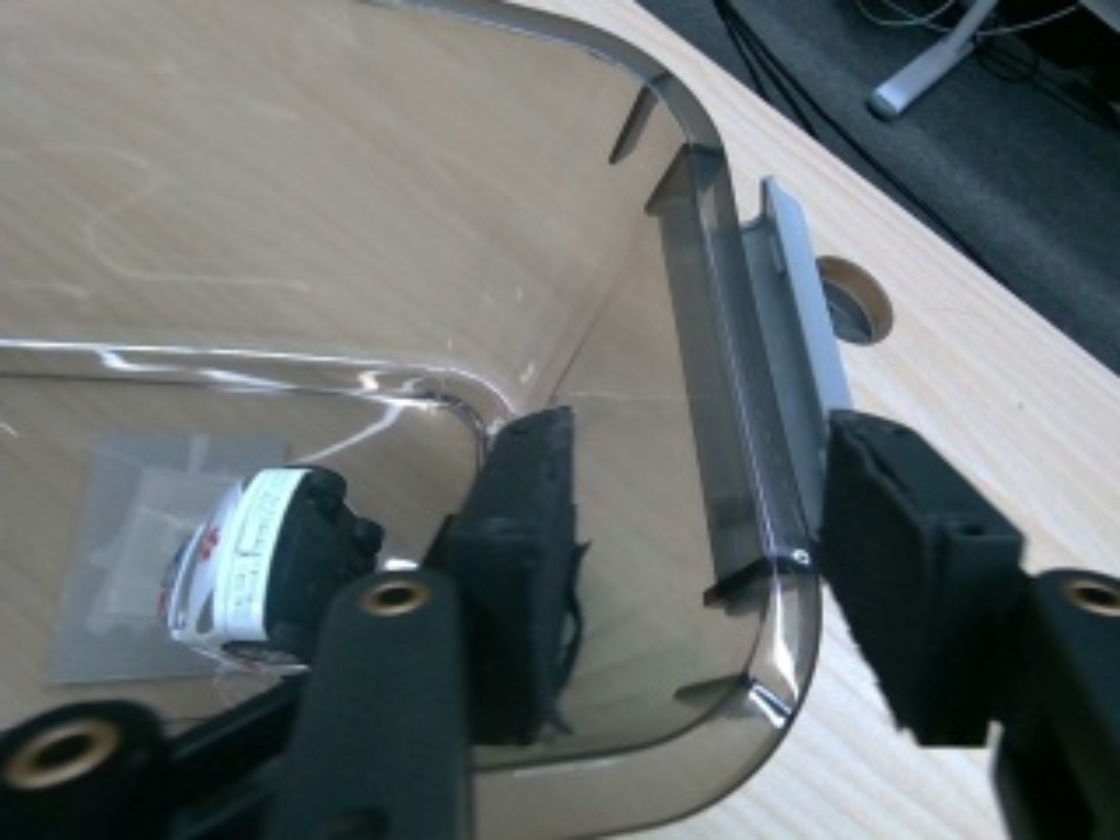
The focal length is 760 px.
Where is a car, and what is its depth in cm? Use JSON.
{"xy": [285, 547], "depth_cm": 16.0}
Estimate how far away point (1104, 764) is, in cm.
5.1
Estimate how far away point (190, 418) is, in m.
0.230
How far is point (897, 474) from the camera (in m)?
0.080
